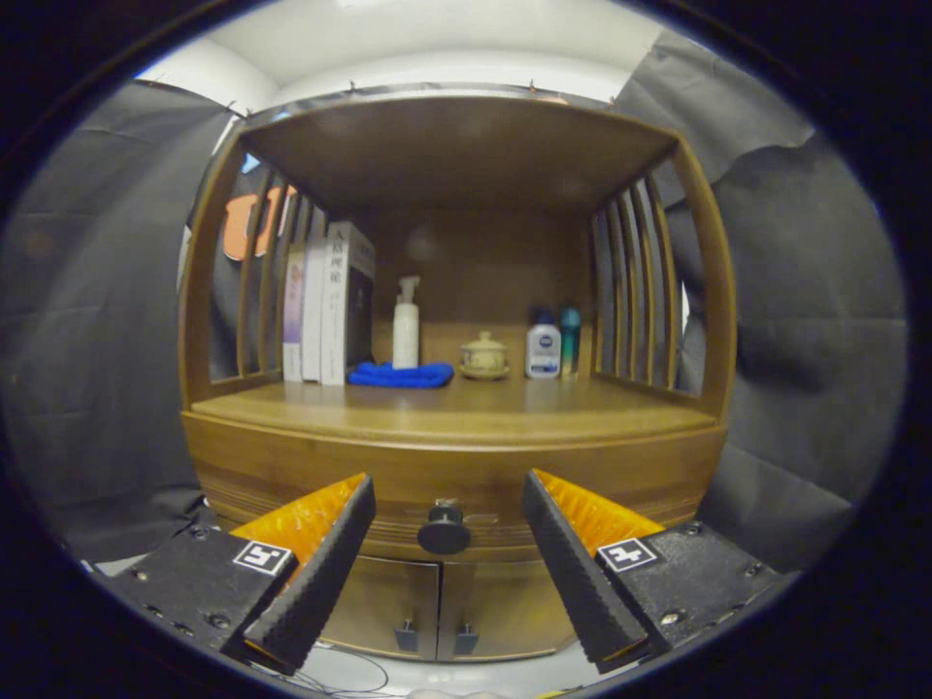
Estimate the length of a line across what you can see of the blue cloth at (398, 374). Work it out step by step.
True span ≈ 14.5 cm
Opposite edges: (351, 374), (451, 376)
Span in pixels = √((451 − 351)² + (376 − 374)²) = 100 px
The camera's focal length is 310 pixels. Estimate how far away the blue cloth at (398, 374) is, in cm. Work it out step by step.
Depth = focal length × true span ÷ span in pixels = 310 × 14.5 ÷ 100 = 45.0 cm
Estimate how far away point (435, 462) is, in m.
0.223
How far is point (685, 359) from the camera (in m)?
0.767
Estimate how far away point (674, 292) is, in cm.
30.3
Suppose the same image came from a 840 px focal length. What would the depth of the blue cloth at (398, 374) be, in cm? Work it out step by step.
Depth = focal length × true span ÷ span in pixels = 840 × 14.5 ÷ 100 = 121.8 cm
